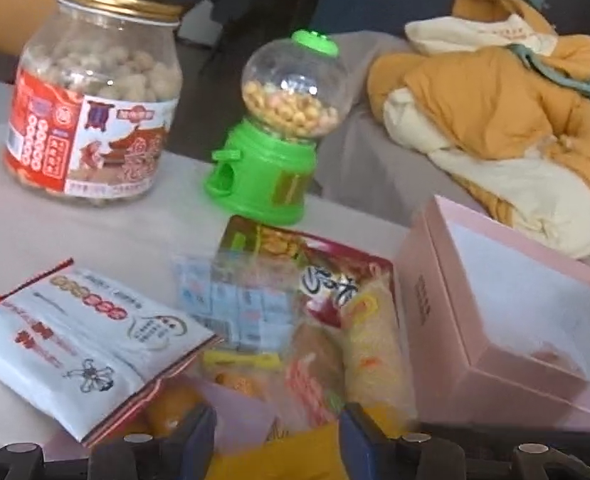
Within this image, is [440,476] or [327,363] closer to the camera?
[440,476]

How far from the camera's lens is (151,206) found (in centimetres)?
37.6

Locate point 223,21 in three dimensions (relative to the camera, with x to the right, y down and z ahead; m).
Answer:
(-0.196, -0.627, 1.425)

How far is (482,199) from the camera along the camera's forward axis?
98.0cm

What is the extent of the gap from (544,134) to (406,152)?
1.046ft

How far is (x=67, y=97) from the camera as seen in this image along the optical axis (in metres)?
0.306

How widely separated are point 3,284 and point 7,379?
0.078 meters

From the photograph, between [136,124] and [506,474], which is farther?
[136,124]

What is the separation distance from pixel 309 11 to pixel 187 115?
829 mm

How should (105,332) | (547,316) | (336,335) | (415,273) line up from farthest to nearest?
(547,316) > (415,273) > (336,335) > (105,332)

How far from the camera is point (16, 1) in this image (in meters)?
1.269

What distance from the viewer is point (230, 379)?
23.3 centimetres

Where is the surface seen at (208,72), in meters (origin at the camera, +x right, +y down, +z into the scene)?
(-0.505, -1.009, 3.061)

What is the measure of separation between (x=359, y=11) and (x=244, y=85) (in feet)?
4.297

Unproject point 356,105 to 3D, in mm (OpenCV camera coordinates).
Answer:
(166, -365, 1406)

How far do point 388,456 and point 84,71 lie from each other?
0.983 ft

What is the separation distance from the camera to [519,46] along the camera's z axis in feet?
3.793

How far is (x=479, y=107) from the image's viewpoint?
3.495 ft

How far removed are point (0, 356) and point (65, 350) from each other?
2.9cm

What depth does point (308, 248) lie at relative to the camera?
377 mm

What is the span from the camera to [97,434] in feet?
0.599

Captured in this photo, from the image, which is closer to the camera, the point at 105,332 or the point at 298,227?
the point at 105,332

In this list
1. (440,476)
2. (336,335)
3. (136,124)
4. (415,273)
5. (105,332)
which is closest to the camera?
(440,476)
